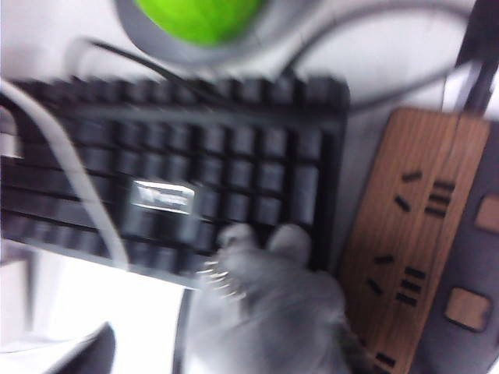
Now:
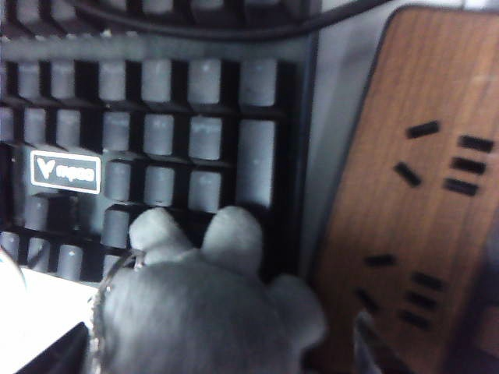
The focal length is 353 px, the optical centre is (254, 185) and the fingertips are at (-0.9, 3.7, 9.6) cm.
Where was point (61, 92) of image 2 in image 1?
[176, 144]
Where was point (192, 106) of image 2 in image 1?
[266, 157]
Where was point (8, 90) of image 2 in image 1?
[136, 141]
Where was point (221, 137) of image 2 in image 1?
[284, 177]
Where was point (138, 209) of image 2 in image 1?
[222, 222]
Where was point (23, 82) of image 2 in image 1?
[149, 136]
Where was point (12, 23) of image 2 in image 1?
[146, 100]
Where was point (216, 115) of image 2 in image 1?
[280, 163]
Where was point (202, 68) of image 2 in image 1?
[275, 135]
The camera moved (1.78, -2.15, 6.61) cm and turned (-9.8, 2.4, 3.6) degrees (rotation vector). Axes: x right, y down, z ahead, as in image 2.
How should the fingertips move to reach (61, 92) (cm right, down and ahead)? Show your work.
In image 1: (176, 144)
Lens distortion: small
Without the rotation = (176, 144) rotated by (9.8, -2.4, -3.6) degrees = (153, 86)
Shift in x = 153 − 61 = 92 px
Pixels from centre = 153 − 254 = -101 px
Depth = (focal length × move right − pixels from centre × move ahead) ÷ shift = (353 × 1.78 − (-101) × 6.61) ÷ 92 = (628.34 − (-667.61)) ÷ 92 = 1295.95 ÷ 92 = 14.1 cm
Right of the camera = (x − centre x) × depth ÷ focal length = (61 − 254) × 14.1 ÷ 353 = -7.7 cm
Down from the camera = (y − centre y) × depth ÷ focal length = (92 − 185) × 14.1 ÷ 353 = -3.7 cm
From the fingertips = (right, down, depth) − fingertips = (-7.7, -3.7, 14.1) − (-0.9, 3.7, 9.6) = (-6.8, -7.4, 4.5) cm
Is that point where the fingertips would close? no
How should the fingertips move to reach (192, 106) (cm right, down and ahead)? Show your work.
In image 1: (266, 157)
Lens distortion: small
Without the rotation = (266, 157) rotated by (9.8, -2.4, -3.6) degrees = (248, 95)
Shift in x = 248 − 192 = 56 px
Pixels from centre = 248 − 254 = -6 px
Depth = (focal length × move right − pixels from centre × move ahead) ÷ shift = (353 × 1.78 − (-6) × 6.61) ÷ 56 = (628.34 − (-39.66)) ÷ 56 = 668 ÷ 56 = 11.9 cm
Right of the camera = (x − centre x) × depth ÷ focal length = (192 − 254) × 11.9 ÷ 353 = -2.1 cm
Down from the camera = (y − centre y) × depth ÷ focal length = (106 − 185) × 11.9 ÷ 353 = -2.7 cm
From the fingertips = (right, down, depth) − fingertips = (-2.1, -2.7, 11.9) − (-0.9, 3.7, 9.6) = (-1.2, -6.4, 2.3) cm
Is that point where the fingertips would close? no
